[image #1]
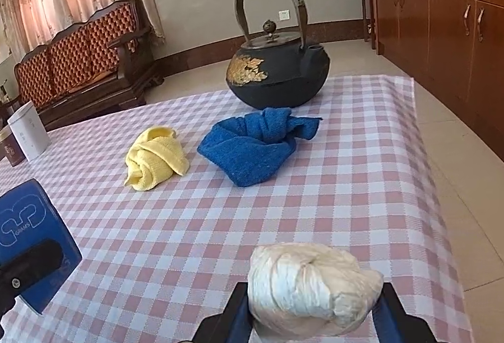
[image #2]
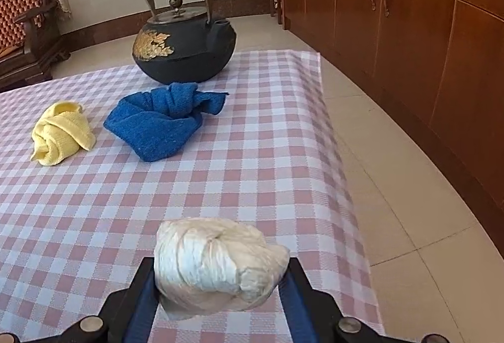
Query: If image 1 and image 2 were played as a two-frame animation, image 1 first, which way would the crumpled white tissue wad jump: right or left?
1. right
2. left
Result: 2
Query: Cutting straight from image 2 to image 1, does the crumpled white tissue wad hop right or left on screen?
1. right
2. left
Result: 1
